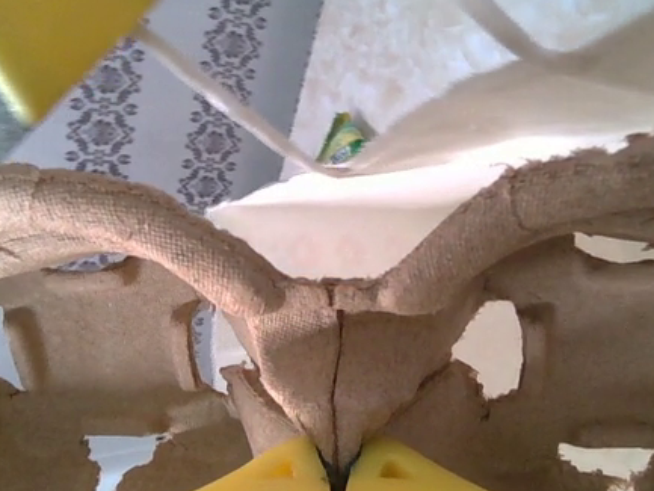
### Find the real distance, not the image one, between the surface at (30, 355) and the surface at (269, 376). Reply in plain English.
Around 0.057 m.

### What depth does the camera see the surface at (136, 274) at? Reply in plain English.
Maybe 0.106 m.

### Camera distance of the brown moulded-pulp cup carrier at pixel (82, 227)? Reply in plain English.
The camera is 0.080 m from the brown moulded-pulp cup carrier at pixel (82, 227).

